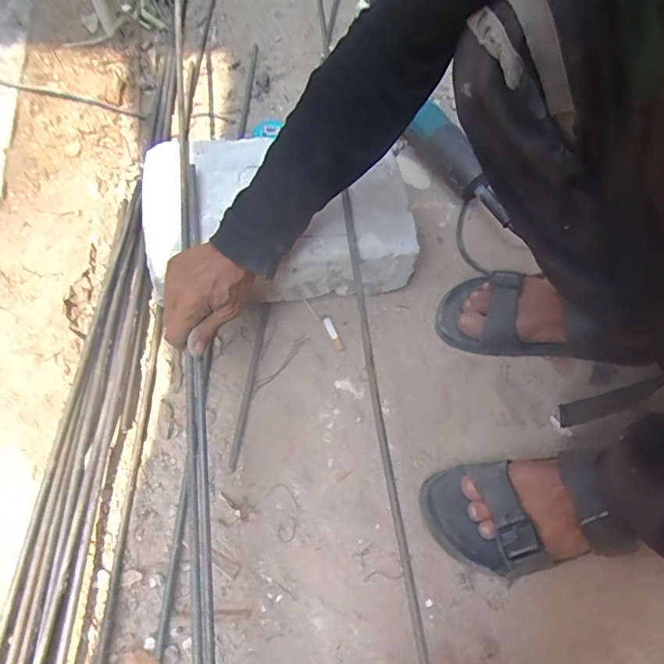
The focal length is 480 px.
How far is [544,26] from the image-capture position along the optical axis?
287mm

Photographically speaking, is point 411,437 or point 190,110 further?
point 190,110

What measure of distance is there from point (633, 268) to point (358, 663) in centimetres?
44.5

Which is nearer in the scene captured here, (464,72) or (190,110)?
(464,72)

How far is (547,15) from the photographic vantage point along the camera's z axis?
283 millimetres

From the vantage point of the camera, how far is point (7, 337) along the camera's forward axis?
0.560 m

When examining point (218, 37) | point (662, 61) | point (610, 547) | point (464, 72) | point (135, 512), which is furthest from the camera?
point (218, 37)

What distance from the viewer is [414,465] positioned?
21.78 inches

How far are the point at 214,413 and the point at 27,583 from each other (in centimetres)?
23.3

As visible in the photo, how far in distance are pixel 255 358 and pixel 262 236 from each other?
0.188 meters

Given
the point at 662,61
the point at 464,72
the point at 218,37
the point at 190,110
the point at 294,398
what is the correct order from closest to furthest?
the point at 662,61
the point at 464,72
the point at 294,398
the point at 190,110
the point at 218,37

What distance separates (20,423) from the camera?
516mm

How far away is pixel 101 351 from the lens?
576 millimetres

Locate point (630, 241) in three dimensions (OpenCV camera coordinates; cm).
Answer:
(24.3, -7.3, 39.4)

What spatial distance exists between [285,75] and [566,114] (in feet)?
2.240

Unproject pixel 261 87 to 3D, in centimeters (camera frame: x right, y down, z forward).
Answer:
(-12.4, -42.9, 85.1)

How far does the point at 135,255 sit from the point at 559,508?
59.2 centimetres

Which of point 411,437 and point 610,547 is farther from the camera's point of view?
point 411,437

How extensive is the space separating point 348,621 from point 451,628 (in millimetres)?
102

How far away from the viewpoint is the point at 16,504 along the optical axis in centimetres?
48.1

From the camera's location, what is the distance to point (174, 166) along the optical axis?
63.4 centimetres

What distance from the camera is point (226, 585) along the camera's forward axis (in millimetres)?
496

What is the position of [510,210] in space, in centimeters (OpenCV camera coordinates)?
(16.4, -11.2, 44.4)
